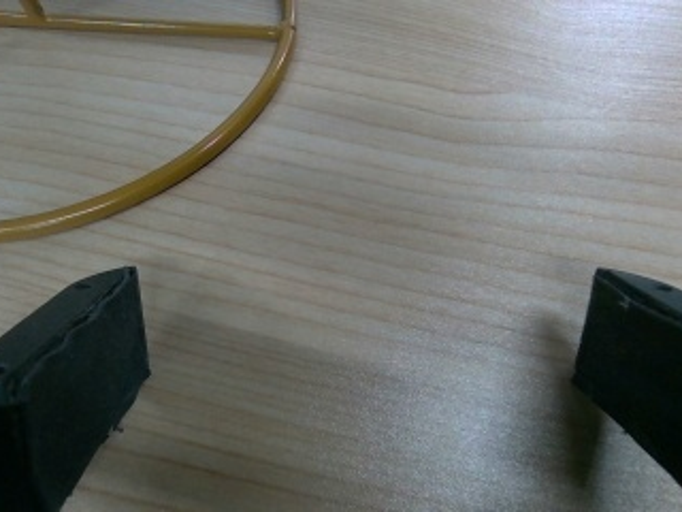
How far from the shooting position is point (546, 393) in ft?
0.35

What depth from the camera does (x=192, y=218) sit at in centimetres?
12.3

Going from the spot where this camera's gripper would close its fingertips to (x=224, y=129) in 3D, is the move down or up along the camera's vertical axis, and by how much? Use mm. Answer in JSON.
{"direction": "up", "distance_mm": 44}

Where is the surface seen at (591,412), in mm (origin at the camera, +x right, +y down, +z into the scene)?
(57, 36, 107)

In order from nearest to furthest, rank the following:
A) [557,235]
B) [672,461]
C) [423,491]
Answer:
[672,461]
[423,491]
[557,235]

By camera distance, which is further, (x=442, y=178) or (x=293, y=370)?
(x=442, y=178)

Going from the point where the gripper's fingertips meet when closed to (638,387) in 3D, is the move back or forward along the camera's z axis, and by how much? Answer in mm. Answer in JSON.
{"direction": "back", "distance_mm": 36}

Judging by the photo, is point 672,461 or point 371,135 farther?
point 371,135

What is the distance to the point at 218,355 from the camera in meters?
0.11

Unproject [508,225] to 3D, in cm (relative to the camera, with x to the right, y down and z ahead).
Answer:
(4.5, -0.8, 12.6)

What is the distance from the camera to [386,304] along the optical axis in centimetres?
11.5

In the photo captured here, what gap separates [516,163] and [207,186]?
0.09 metres

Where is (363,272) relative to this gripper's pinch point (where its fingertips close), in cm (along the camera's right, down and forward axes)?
(0.2, -0.2, 0.6)

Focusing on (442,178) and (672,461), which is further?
(442,178)

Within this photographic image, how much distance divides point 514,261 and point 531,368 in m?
0.03

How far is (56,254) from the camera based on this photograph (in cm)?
11.5

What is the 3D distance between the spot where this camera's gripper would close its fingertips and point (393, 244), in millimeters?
17

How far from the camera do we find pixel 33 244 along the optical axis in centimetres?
11.6

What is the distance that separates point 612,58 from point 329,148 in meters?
0.10

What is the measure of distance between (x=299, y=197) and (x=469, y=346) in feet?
0.19

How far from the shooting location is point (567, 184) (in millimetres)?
133

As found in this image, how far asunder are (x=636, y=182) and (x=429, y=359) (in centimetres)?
8.2

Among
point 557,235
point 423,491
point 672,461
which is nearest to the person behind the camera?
point 672,461

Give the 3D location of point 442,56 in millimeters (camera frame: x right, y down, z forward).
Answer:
(34, -67, 156)

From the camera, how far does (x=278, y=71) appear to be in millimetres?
147

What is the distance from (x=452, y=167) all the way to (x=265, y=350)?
0.07 meters

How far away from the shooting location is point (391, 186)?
0.430 ft
